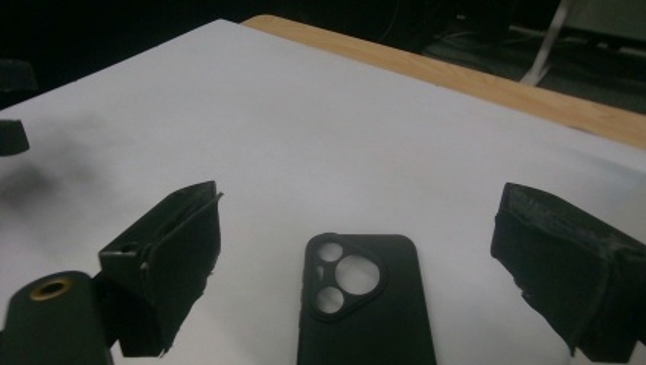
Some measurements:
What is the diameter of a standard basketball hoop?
A standard basketball hoop is 18 inches, or about 46 centimetres, in diameter.
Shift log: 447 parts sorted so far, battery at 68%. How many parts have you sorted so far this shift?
I have sorted 447 parts so far.
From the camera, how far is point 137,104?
15.6 in
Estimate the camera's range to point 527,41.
70.3 in
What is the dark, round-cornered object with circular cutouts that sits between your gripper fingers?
A black phone case.
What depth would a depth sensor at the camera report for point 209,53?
18.9 in
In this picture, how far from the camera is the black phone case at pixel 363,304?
7.9 in
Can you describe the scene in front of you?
I see a black phone case with camera cutouts lying on a white surface, between the dark fingers of my gripper. A light wooden edge runs along the far side of the surface. The background beyond it is dark.
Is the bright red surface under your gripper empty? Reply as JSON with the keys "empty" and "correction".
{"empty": false, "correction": "The surface is white, not bright red."}
